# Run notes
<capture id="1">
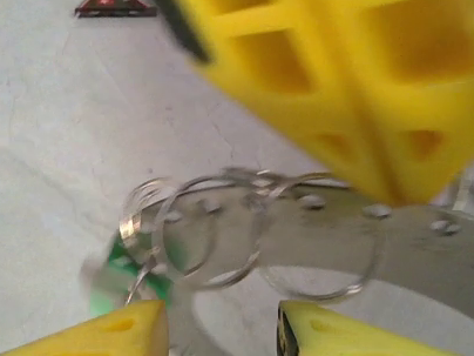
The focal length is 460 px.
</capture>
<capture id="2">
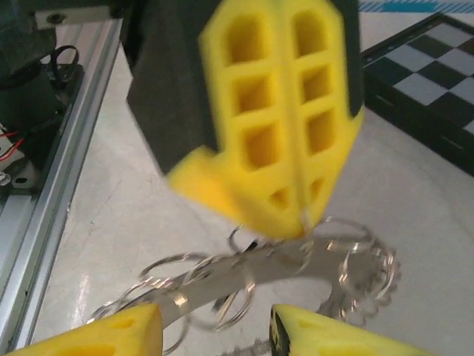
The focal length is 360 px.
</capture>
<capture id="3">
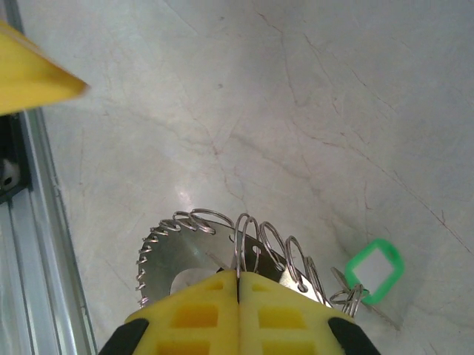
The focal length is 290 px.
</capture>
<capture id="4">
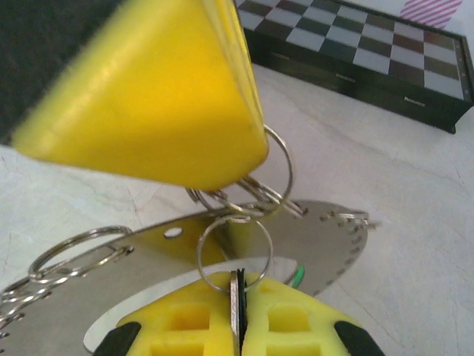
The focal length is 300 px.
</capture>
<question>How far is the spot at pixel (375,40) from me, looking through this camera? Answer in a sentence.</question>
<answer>From where the picture was taken, the spot at pixel (375,40) is about 37.6 cm away.</answer>
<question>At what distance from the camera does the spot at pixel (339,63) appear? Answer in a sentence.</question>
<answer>Seen from the camera, the spot at pixel (339,63) lies at a depth of 33.5 cm.</answer>
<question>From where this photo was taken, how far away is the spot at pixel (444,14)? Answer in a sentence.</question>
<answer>From the lens, the spot at pixel (444,14) is about 50.0 cm away.</answer>
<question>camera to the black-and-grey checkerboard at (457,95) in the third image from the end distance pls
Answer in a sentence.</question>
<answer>The black-and-grey checkerboard at (457,95) in the third image from the end sits 38.5 cm from the camera.</answer>
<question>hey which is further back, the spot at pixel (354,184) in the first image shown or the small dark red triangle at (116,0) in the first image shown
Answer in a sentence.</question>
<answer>Between the spot at pixel (354,184) in the first image shown and the small dark red triangle at (116,0) in the first image shown, the greater distance from the camera belongs to the small dark red triangle at (116,0) in the first image shown.</answer>
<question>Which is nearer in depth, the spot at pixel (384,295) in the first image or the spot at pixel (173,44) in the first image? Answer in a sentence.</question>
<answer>Comparing how far the spot at pixel (384,295) in the first image and the spot at pixel (173,44) in the first image are from the camera, the nearer is the spot at pixel (384,295) in the first image.</answer>
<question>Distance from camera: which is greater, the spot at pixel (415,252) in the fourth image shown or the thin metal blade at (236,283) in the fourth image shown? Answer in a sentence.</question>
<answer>In terms of distance to the camera, between the spot at pixel (415,252) in the fourth image shown and the thin metal blade at (236,283) in the fourth image shown the larger belongs to the spot at pixel (415,252) in the fourth image shown.</answer>
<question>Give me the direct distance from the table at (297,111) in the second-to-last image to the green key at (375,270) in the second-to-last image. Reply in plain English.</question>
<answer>Straight-line distance, the table at (297,111) in the second-to-last image to the green key at (375,270) in the second-to-last image: 11.1 cm.</answer>
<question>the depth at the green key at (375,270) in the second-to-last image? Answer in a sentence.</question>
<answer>The picture puts the green key at (375,270) in the second-to-last image at a depth of 15.2 cm.</answer>
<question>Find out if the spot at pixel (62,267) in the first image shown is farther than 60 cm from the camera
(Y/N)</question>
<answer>N.</answer>
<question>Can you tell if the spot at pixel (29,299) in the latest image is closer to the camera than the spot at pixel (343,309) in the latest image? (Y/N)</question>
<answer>Y.</answer>
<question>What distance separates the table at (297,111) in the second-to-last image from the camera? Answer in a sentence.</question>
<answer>The camera sees the table at (297,111) in the second-to-last image at a depth of 20.2 cm.</answer>
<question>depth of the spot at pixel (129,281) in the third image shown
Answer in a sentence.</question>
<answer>The camera depth at the spot at pixel (129,281) in the third image shown is 22.4 cm.</answer>
